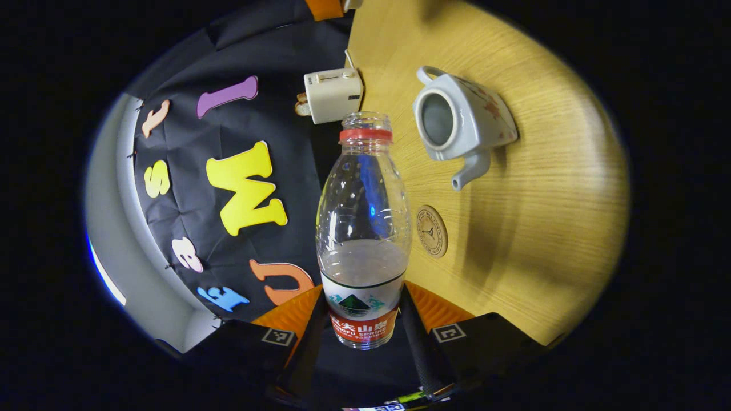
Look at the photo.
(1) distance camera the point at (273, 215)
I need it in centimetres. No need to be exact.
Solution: 59 centimetres
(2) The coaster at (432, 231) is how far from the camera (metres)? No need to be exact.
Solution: 0.30 metres
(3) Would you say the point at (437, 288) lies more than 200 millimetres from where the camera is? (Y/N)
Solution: Y
